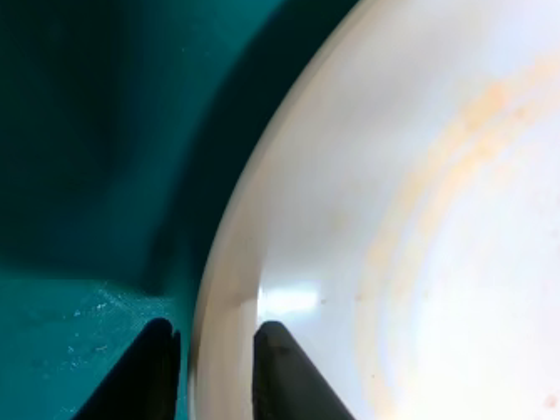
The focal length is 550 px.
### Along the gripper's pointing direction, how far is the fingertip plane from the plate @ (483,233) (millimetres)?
20

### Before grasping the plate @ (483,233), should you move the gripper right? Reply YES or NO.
YES

